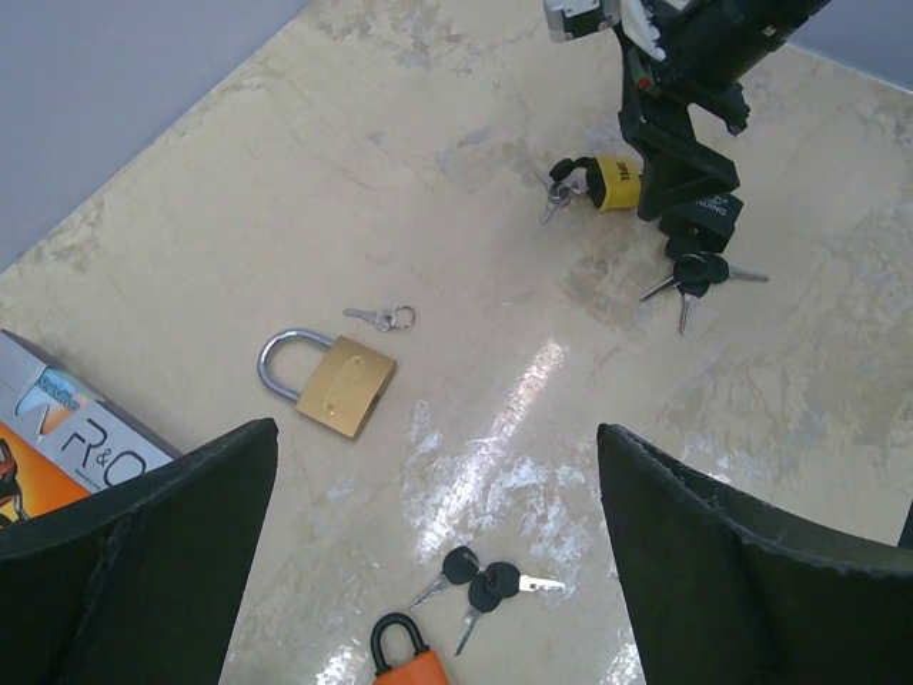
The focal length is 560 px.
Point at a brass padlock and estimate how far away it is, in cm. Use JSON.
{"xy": [340, 396], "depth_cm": 40.5}
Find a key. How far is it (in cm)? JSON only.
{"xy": [461, 564], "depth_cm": 36.9}
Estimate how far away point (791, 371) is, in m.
0.428
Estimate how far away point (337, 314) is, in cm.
45.1
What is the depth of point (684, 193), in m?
0.388
